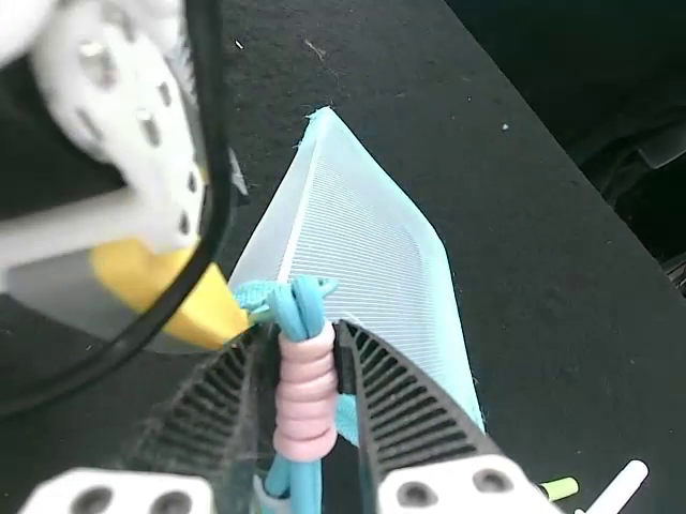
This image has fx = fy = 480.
Input: Which is more close to camera, the pink bead seen at (302, 390) or the spot at pixel (368, 129)?
[A] the spot at pixel (368, 129) [B] the pink bead seen at (302, 390)
Output: [B]
Input: What is the direct line distance between the spot at pixel (368, 129) and the pink bead seen at (302, 390)?
[A] 561 millimetres [B] 68 millimetres [C] 138 millimetres [D] 278 millimetres
Output: [D]
Input: Along the viewing direction, how far away is the spot at pixel (575, 488)?
[A] 1294 millimetres [B] 608 millimetres [C] 286 millimetres [D] 2755 millimetres
Output: [C]
Input: What distance is the spot at pixel (214, 477) from the camera at?
[A] 35 millimetres [B] 81 millimetres [C] 53 millimetres [D] 23 millimetres
Output: [B]
Input: How far is the spot at pixel (221, 395) from where the picture was taken?
[A] 98 millimetres [B] 193 millimetres [C] 50 millimetres
Output: [A]
